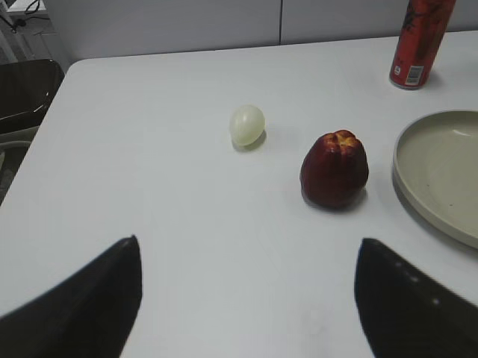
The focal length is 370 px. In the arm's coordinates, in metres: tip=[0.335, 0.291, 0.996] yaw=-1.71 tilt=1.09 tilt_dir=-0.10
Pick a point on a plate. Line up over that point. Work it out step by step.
Plate: pixel (435, 154)
Where the gripper would land: below the picture
Offset right in the picture ≈ 0.229 m
Offset up in the picture ≈ 0.272 m
Picture right, in the arm's axes = (cos(yaw), sin(yaw)) = (cos(-1.71), sin(-1.71)) = (-0.139, -0.990)
Picture up, in the arm's axes = (-sin(yaw), cos(yaw)) = (0.990, -0.139)
Move = offset right × picture right + offset up × picture up = 0.229 × (-0.139, -0.990) + 0.272 × (0.990, -0.139) = (0.237, -0.265) m
Target = tip + move = (0.335, 0.291) + (0.237, -0.265) = (0.572, 0.026) m
Distance to move = √(0.237² + (-0.265)²) = 0.356 m
Lined up to begin with (within 0.02 m)? 0.356 ≥ 0.02, so no
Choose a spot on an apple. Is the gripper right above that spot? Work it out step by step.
Apple: pixel (334, 171)
Where the gripper would land: below the picture
Offset right in the picture ≈ 0.083 m
Offset up in the picture ≈ 0.198 m
Picture right, in the arm's axes = (cos(yaw), sin(yaw)) = (cos(-1.71), sin(-1.71)) = (-0.139, -0.990)
Picture up, in the arm's axes = (-sin(yaw), cos(yaw)) = (0.990, -0.139)
Move = offset right × picture right + offset up × picture up = 0.083 × (-0.139, -0.990) + 0.198 × (0.990, -0.139) = (0.184, -0.110) m
Target = tip + move = (0.335, 0.291) + (0.184, -0.110) = (0.519, 0.181) m
Distance to move = √(0.184² + (-0.110)²) = 0.214 m
Lined up (within 0.02 m)? 0.214 ≥ 0.02, so no
